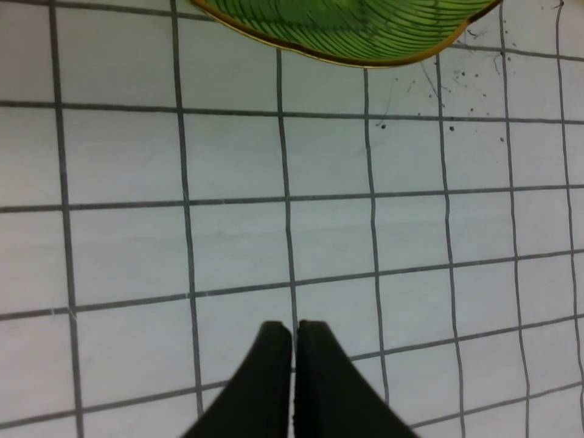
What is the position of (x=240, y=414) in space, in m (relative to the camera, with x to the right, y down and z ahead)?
(-0.007, 0.028, 0.078)

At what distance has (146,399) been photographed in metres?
0.23

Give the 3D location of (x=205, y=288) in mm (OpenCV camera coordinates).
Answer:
(-38, 30, 241)

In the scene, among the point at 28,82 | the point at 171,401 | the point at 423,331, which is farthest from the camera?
the point at 423,331

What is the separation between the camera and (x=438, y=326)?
0.30m

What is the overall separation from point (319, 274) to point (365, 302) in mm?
30

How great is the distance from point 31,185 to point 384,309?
174 millimetres

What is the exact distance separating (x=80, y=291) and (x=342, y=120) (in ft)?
0.48

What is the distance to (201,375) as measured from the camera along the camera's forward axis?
0.24m

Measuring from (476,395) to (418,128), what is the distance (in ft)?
0.50

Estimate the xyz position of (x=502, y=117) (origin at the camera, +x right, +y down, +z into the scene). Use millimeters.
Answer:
(123, -60, 325)

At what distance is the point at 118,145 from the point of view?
0.23m

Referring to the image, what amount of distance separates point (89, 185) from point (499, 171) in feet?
0.74

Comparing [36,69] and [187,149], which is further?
[187,149]

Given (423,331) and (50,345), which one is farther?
(423,331)

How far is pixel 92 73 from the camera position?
22.2 cm

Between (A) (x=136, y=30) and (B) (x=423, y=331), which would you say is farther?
(B) (x=423, y=331)

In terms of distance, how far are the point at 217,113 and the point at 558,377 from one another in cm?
25.9

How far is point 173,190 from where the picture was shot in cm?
23.6

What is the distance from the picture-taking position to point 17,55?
0.21 metres

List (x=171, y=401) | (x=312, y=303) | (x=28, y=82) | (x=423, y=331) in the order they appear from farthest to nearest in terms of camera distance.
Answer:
1. (x=423, y=331)
2. (x=312, y=303)
3. (x=171, y=401)
4. (x=28, y=82)

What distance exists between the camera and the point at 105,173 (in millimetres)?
223

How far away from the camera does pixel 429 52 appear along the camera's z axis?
0.25 m
